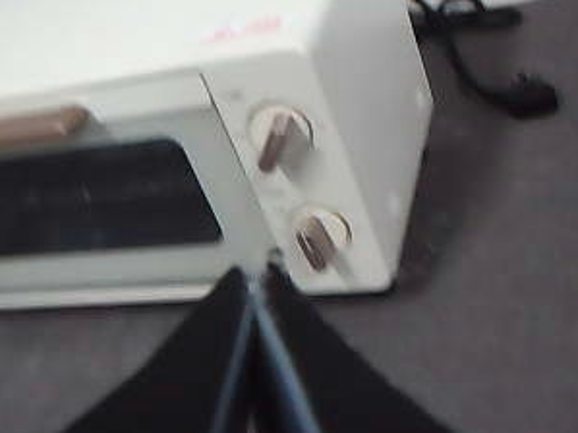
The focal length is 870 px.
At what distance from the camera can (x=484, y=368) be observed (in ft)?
1.671

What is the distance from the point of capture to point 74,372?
0.613 metres

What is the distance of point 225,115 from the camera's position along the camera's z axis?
0.477 metres

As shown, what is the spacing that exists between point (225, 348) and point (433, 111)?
2.115ft

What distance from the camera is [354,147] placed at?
49.4cm

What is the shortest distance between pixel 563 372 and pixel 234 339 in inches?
16.58

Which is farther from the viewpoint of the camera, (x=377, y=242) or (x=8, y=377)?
(x=8, y=377)

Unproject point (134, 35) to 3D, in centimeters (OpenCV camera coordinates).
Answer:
(-9.3, -10.9, 51.4)

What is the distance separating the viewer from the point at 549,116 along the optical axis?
0.671 meters

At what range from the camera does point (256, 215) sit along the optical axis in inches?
20.74

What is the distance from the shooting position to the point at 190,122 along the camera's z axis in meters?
0.488

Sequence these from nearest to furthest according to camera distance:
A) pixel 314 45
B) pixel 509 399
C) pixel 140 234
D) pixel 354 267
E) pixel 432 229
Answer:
1. pixel 314 45
2. pixel 509 399
3. pixel 354 267
4. pixel 140 234
5. pixel 432 229

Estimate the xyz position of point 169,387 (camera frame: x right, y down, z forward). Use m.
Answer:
(-0.013, 0.018, 0.093)

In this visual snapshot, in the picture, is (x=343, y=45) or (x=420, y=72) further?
(x=420, y=72)

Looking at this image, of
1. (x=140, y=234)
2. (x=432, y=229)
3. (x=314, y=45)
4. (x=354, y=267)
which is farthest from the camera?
(x=432, y=229)

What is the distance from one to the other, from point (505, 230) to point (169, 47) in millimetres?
259

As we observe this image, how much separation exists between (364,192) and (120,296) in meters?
0.206

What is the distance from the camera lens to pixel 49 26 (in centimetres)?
57.6

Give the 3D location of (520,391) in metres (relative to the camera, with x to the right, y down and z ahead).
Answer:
(0.125, 0.093, 0.490)

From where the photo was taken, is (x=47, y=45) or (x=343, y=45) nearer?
(x=343, y=45)

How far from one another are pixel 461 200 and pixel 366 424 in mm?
553

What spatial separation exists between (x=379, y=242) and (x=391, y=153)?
6.7cm

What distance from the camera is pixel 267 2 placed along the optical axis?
0.487 metres
